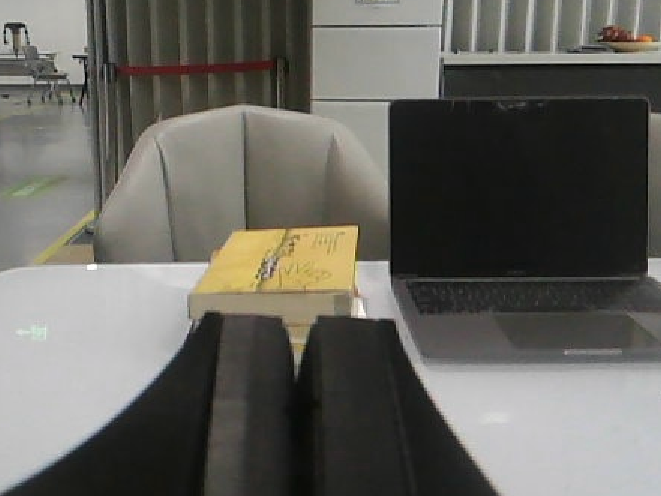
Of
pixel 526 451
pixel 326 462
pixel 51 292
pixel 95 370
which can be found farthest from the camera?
pixel 51 292

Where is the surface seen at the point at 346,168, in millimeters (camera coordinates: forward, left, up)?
(1179, -27, 128)

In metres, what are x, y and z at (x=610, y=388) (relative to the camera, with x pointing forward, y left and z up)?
(0.623, -0.228, -0.114)

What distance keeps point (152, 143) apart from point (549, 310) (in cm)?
68.2

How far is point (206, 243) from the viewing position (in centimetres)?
118.8

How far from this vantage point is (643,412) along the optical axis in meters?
0.586

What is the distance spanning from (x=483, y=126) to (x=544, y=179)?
0.308ft

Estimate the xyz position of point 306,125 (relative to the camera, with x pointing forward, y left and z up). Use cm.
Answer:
(122.2, 4.0, 20.6)

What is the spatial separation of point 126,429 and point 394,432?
0.031 meters

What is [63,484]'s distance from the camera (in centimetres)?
7.2

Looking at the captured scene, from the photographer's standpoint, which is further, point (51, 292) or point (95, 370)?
point (51, 292)

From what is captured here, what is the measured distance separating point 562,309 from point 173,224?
0.631m

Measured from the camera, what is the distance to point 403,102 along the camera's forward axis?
836 millimetres

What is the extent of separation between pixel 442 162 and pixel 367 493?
2.590 ft

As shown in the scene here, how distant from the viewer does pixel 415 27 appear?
10.482 feet

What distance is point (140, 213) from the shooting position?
110.7 cm

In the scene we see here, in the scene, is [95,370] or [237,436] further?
[95,370]

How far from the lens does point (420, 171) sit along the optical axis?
846mm

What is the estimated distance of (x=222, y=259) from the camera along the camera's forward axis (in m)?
0.738

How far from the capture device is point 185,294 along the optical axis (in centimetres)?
82.8

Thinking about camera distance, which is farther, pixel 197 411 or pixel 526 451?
pixel 526 451

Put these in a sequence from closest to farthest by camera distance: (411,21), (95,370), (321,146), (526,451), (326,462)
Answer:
(326,462)
(526,451)
(95,370)
(321,146)
(411,21)

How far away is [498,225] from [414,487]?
0.806m
